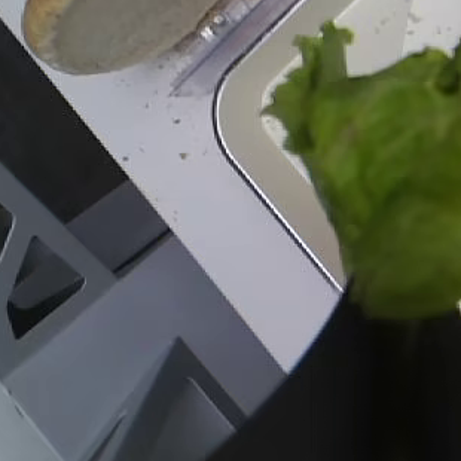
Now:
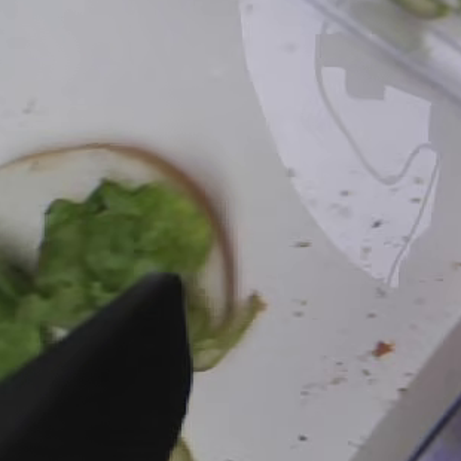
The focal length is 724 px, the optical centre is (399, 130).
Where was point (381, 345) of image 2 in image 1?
out of view
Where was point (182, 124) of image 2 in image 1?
out of view
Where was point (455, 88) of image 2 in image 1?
out of view
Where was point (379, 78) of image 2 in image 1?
out of view
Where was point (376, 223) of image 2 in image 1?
out of view
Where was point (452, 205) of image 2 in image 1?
out of view
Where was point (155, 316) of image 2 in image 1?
on the gripper
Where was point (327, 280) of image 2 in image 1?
out of view
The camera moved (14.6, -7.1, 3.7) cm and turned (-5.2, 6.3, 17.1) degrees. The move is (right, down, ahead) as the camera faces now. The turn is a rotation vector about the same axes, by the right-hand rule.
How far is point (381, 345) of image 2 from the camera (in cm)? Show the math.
Same point in image 1: out of view, so can't triangulate
Depth by eye: about 25.9 cm
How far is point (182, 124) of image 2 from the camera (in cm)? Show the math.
Same point in image 1: out of view, so can't triangulate
Depth by eye: about 24.2 cm
